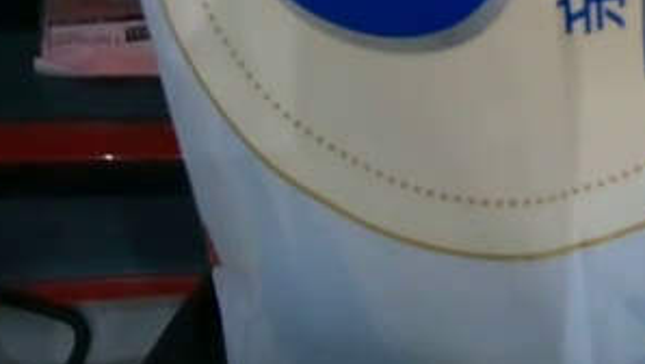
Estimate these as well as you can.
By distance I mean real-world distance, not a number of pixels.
**For the log: distance between pixel (72, 245) and pixel (115, 68)?**
45.7 centimetres

**At what distance from the camera does pixel (126, 356) appear?**
111.4 centimetres

**Measure the straight-line distance from pixel (126, 356) to pixel (61, 150).**
49.4 centimetres

**Tell me the distance between the camera and pixel (61, 150).**
70.9 centimetres

**which one is more distant pixel (72, 245) or pixel (115, 68)**
Pixel (72, 245)

